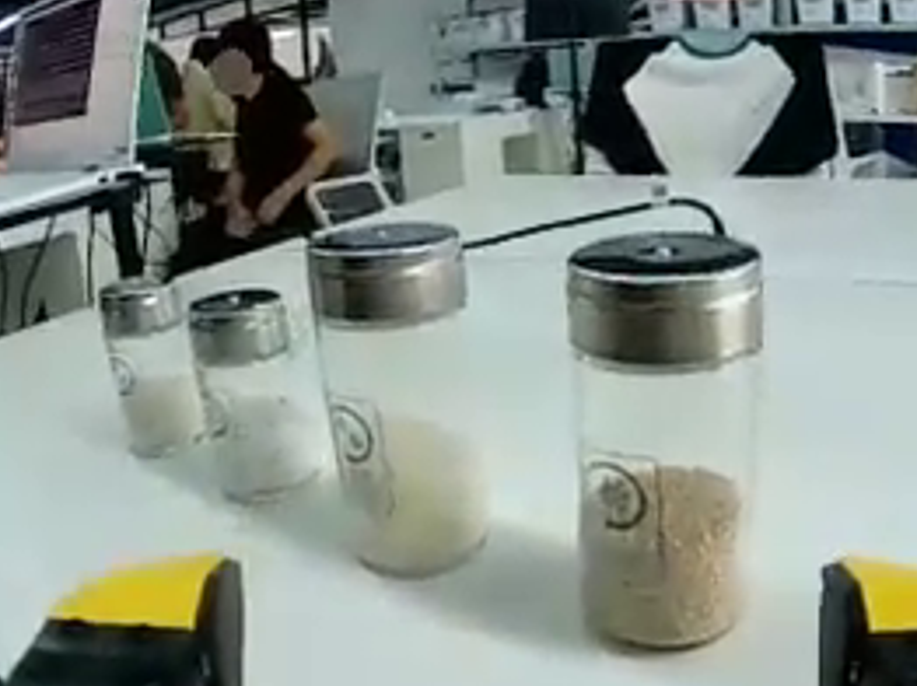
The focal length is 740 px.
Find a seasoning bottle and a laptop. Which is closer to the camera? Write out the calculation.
Seasoning bottle: pixel (666, 309), depth: about 17.3 cm
Laptop: pixel (75, 47), depth: about 78.0 cm
Comparison: 17.3 < 78.0
Closer to the camera: seasoning bottle
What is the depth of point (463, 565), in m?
0.254
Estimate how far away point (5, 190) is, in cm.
67.3
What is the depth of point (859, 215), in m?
0.828
